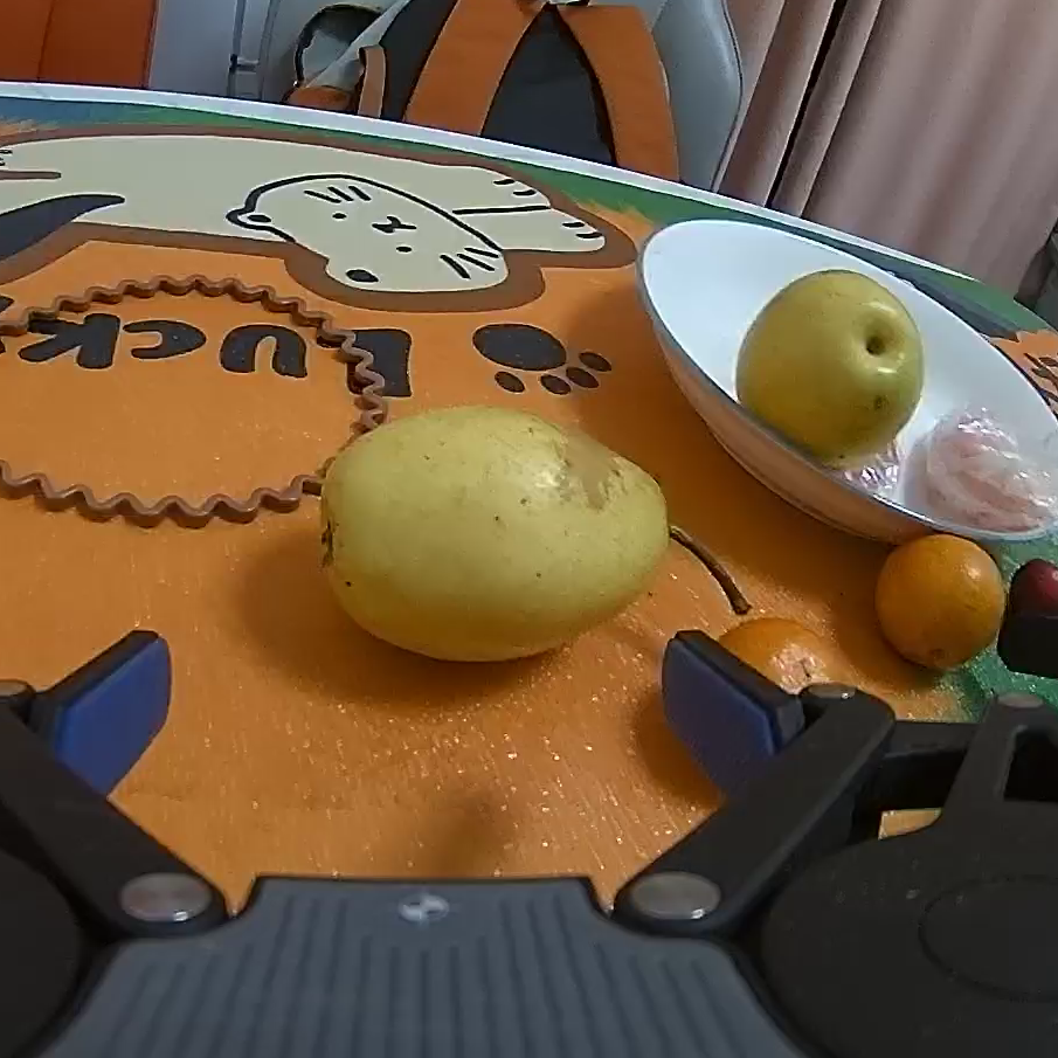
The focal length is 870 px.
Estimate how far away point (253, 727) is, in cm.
18.6
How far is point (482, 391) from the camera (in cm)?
30.6
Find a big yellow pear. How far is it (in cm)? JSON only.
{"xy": [828, 366], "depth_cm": 22.8}
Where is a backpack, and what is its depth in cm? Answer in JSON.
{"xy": [451, 54], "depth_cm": 71.7}
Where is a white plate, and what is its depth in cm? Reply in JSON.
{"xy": [705, 276], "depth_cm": 35.8}
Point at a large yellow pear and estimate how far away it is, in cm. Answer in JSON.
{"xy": [477, 530], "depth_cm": 17.6}
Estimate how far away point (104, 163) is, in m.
0.394
